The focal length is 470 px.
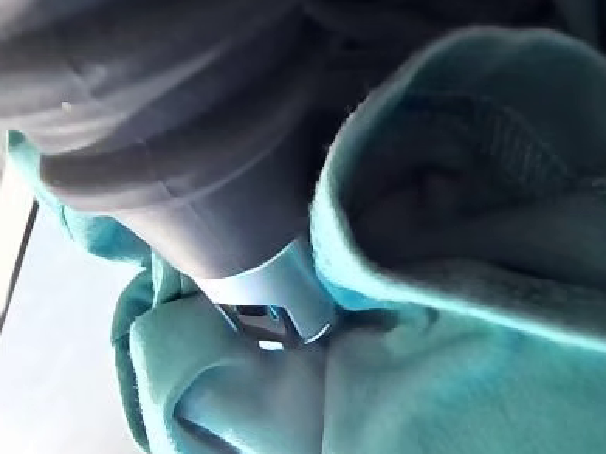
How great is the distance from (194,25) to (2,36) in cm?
2.5

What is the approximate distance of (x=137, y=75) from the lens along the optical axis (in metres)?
0.06

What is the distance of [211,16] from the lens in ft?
0.21

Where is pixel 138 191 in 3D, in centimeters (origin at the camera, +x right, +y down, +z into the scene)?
(-2.5, -0.6, 7.3)

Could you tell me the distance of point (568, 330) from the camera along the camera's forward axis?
0.217ft

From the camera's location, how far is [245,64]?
0.233ft

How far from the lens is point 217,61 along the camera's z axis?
0.07m

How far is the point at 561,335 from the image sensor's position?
0.218 ft

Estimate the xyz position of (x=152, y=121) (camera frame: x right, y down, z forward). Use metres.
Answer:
(-0.022, -0.016, 0.070)

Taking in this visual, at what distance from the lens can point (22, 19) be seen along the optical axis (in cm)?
6.1

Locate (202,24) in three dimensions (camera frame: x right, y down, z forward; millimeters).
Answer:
(-14, -28, 64)

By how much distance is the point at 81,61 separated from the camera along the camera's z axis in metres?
0.06

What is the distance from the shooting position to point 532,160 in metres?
0.08
